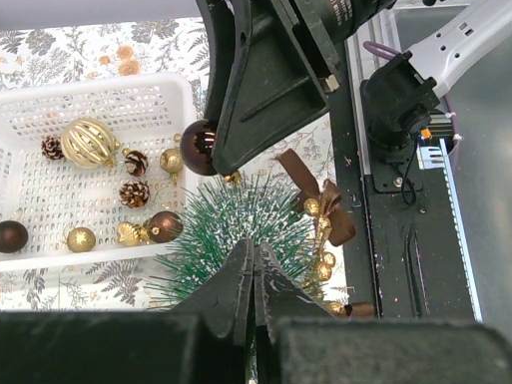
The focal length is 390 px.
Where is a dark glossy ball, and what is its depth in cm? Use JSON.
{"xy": [9, 235], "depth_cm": 54.5}
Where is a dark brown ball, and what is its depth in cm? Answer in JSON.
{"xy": [164, 226], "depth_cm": 53.1}
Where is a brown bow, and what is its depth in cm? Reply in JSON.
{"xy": [343, 230], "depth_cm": 32.0}
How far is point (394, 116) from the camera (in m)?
0.487
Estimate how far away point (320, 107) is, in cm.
24.1
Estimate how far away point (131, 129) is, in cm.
63.2
